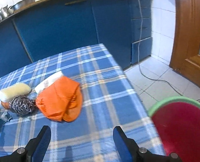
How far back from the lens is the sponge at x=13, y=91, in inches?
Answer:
I'd estimate 8.3 inches.
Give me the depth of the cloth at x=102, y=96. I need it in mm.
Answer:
I'd say 216 millimetres.
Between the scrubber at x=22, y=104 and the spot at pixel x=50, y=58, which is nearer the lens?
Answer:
That's the scrubber at x=22, y=104.
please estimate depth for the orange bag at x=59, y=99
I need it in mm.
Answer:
It's roughly 191 millimetres from the lens.
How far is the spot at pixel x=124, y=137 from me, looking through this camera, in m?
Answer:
That's 0.089 metres.
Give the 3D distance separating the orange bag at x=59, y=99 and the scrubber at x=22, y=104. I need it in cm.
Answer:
approx 8.2 centimetres
